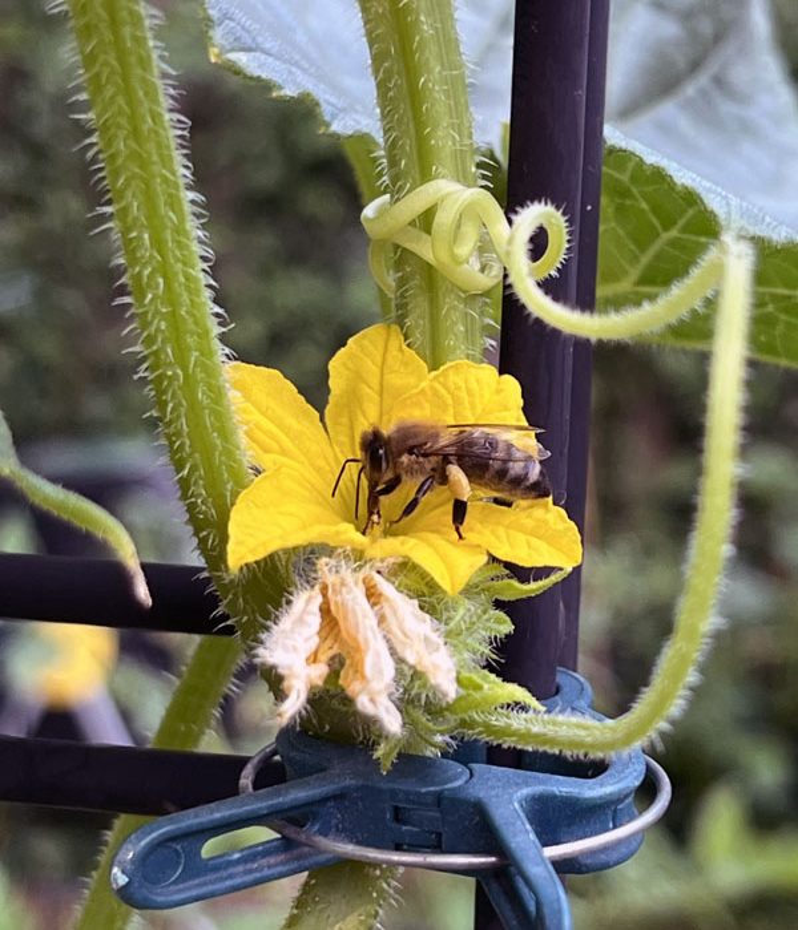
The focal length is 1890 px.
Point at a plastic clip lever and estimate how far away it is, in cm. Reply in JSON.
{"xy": [399, 825], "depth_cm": 13.6}
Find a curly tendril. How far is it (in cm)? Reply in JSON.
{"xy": [512, 254], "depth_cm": 13.3}
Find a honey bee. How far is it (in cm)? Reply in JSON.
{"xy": [450, 464], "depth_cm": 14.3}
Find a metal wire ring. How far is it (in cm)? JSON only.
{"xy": [462, 858], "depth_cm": 13.3}
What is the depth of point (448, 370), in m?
0.139
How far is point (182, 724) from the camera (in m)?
0.165
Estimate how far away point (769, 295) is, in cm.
18.5
